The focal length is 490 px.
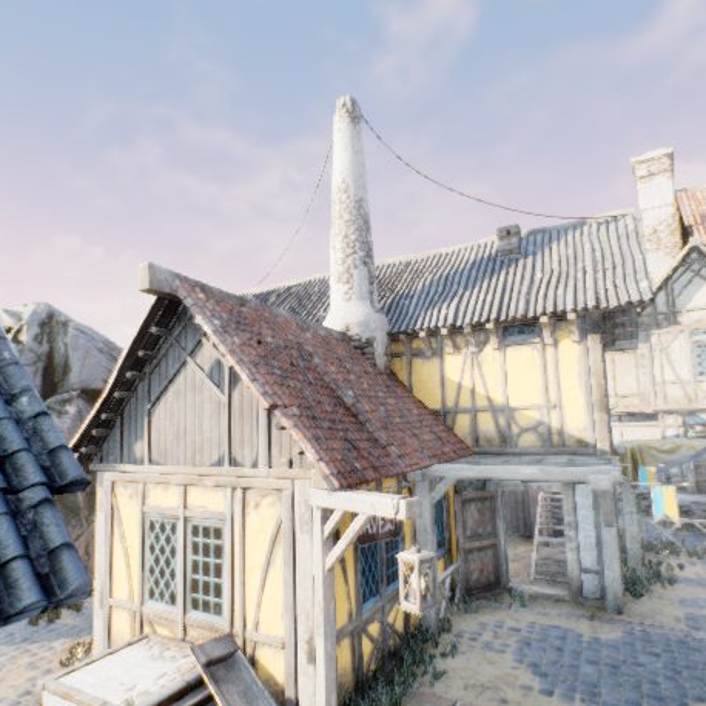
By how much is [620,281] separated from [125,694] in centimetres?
1096

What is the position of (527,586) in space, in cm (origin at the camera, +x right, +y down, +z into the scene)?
(372, 505, 1076)

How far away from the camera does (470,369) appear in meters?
11.6

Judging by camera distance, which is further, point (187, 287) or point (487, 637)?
point (487, 637)

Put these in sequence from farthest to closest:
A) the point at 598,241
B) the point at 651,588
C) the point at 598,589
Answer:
the point at 598,241
the point at 651,588
the point at 598,589

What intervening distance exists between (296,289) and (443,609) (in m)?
11.2

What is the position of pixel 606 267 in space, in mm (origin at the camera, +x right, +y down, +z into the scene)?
(5503, -1842, 11449)

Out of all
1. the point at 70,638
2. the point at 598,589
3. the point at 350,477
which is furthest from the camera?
the point at 598,589

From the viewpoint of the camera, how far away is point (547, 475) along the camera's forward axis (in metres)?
7.88

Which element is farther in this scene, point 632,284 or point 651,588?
point 651,588

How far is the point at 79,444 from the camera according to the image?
24.3 feet

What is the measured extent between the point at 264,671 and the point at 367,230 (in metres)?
9.82

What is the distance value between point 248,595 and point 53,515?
475 centimetres

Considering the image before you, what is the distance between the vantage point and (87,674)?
5500 millimetres

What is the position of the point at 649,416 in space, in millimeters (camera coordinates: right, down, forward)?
(11818, 2634, 20843)

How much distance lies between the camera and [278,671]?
5786 mm

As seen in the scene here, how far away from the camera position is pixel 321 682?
5.50m

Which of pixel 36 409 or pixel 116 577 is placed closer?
pixel 36 409

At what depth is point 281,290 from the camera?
1755 cm

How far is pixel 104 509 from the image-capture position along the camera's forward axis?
751cm

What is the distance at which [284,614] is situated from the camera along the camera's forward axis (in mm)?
5801

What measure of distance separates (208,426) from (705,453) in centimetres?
1127

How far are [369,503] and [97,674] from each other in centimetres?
396
